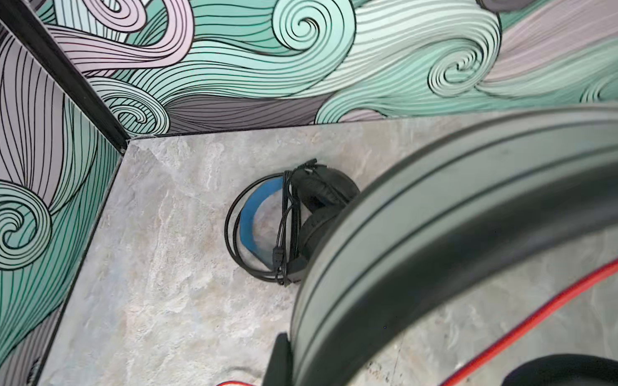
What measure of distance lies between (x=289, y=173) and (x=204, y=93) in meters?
0.264

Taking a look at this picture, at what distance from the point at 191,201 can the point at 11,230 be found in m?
0.261

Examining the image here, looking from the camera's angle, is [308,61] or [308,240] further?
[308,61]

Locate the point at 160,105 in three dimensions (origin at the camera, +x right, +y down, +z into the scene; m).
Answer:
(-0.317, -0.173, 0.577)

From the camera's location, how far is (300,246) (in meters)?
0.397

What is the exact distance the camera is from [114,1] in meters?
0.415

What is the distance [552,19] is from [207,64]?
23.42 inches

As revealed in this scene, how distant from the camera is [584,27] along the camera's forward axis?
488 mm

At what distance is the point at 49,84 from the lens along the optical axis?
1.554 ft

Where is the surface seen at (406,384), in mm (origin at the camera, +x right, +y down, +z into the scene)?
(124, 229, 371)

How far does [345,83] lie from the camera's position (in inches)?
21.96

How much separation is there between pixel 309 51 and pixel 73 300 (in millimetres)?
559

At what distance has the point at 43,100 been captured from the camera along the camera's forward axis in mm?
462

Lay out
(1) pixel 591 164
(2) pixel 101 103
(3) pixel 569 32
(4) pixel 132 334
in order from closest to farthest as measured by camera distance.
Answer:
(1) pixel 591 164 → (4) pixel 132 334 → (3) pixel 569 32 → (2) pixel 101 103

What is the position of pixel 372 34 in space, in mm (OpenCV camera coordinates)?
(108, -256, 483)

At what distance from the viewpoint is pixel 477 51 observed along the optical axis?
0.516m

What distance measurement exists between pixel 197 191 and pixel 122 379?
291mm

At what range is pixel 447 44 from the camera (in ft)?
1.654

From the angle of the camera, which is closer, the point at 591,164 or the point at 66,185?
the point at 591,164

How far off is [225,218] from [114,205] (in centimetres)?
22.7

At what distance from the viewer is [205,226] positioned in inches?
19.50

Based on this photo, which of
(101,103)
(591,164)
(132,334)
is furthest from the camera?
(101,103)
